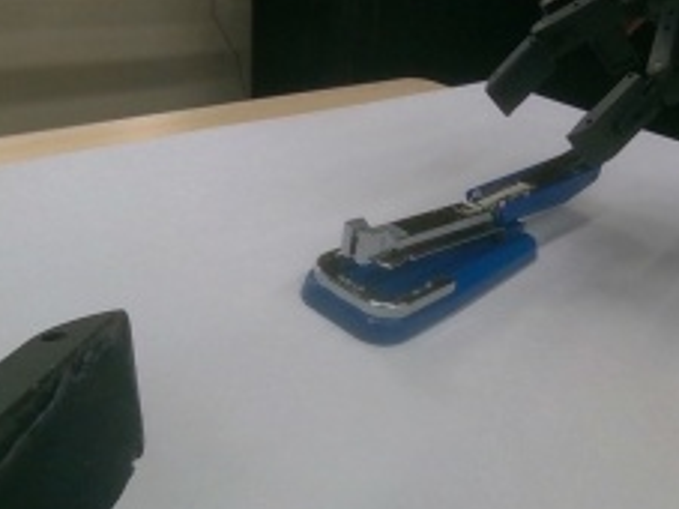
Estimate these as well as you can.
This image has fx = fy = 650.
**For this photo, is the spot at pixel (148, 208) or the spot at pixel (521, 160) closer to the camera?**
The spot at pixel (148, 208).

**Pick the farther one: the spot at pixel (324, 411) or the spot at pixel (333, 64).**
The spot at pixel (333, 64).

**Find the depth of the spot at pixel (219, 471). I need it in centimeters.**
20.4 cm.

**What depth does the camera see the spot at pixel (590, 312) at, in centimeters?**
30.9 cm.

**How far away does the spot at pixel (402, 399) sit from the point where this was shot, in centimeters?**
24.2 cm.

